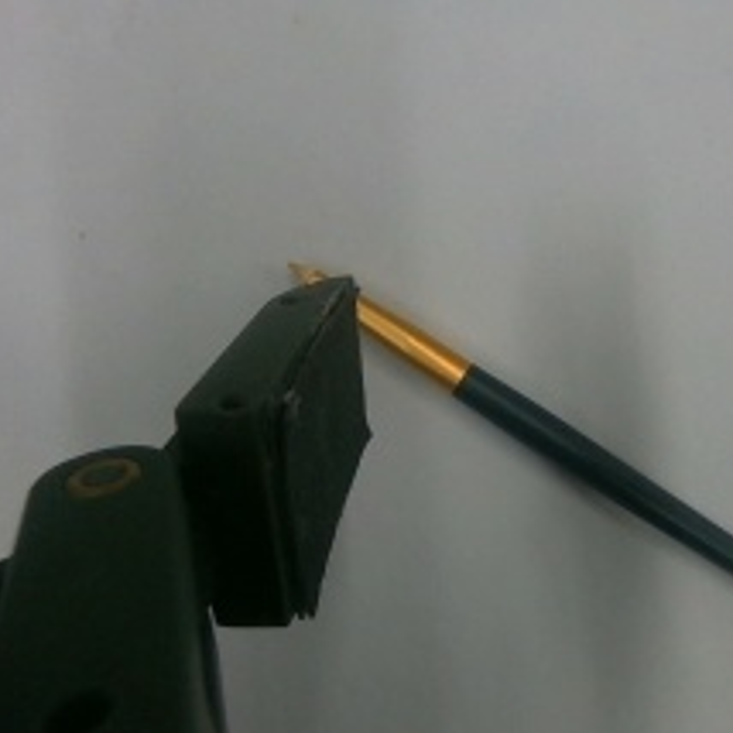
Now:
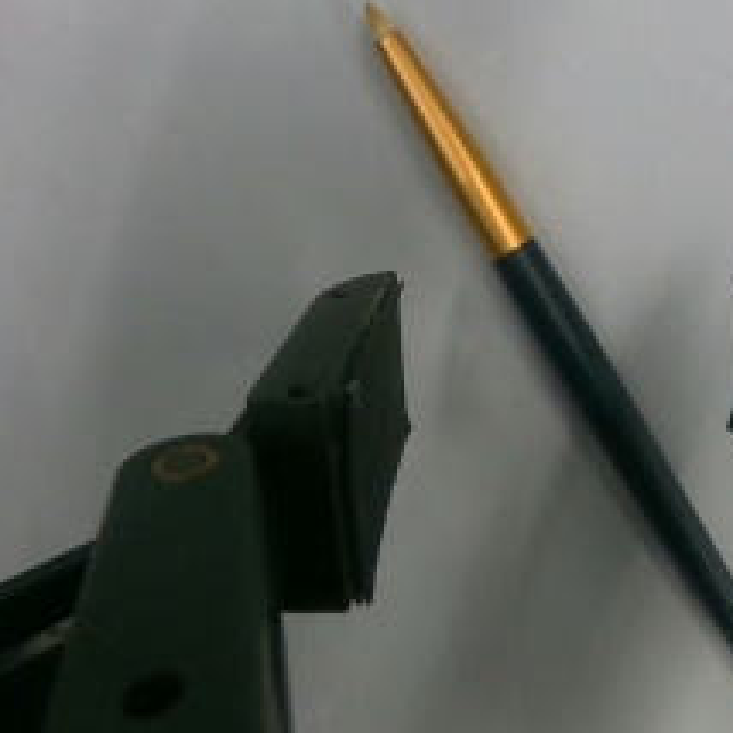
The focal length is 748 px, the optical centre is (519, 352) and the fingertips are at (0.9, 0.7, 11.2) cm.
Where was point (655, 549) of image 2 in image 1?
[669, 547]
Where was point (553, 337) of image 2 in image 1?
[517, 426]
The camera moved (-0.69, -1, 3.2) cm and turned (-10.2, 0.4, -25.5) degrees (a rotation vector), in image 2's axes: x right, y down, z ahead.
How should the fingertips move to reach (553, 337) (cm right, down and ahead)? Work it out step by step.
Same point in image 1: (517, 426)
Lens distortion: small
With the camera's turn undone = (517, 426) rotated by (10.2, -0.4, 25.5) degrees = (510, 288)
Disparity in y = 288 - 337 = -49 px
Pixels from centre = 288 - 352 = -64 px
Depth = (focal length × move down - pixels from centre × move ahead) / disparity = (748 × (-1) - (-64) × 3.2) / (-49) = (-748 - (-204.8)) / (-49) = -543.2 / (-49) = 11.1 cm
Right of the camera = (x - centre x) × depth / focal length = (553 - 519) × 11.1 / 748 = 0.5 cm
Down from the camera = (y - centre y) × depth / focal length = (337 - 352) × 11.1 / 748 = -0.2 cm
Offset = (right, down, depth) - fingertips = (0.5, -0.2, 11.1) - (0.9, 0.7, 11.2) = (-0.4, -0.9, -0.1) cm
Would the fingertips close on that exact spot? yes
